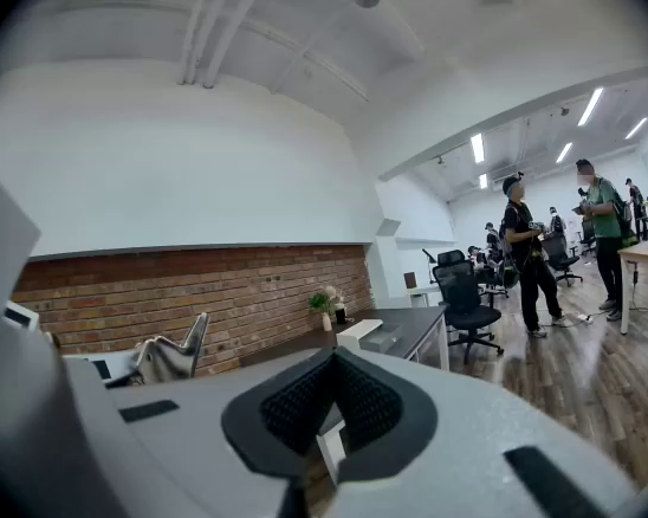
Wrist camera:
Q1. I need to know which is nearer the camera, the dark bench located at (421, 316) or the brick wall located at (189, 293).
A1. The brick wall is in front.

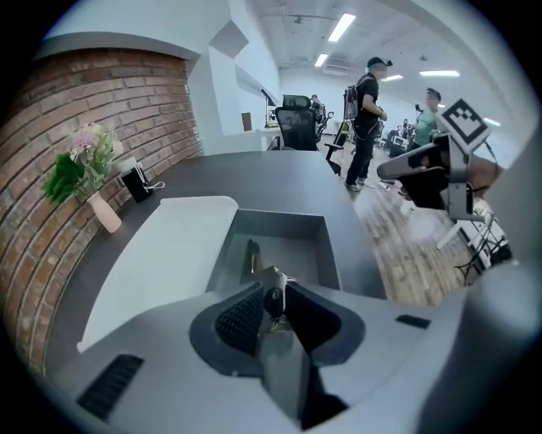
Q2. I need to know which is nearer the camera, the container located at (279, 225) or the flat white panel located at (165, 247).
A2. The flat white panel is in front.

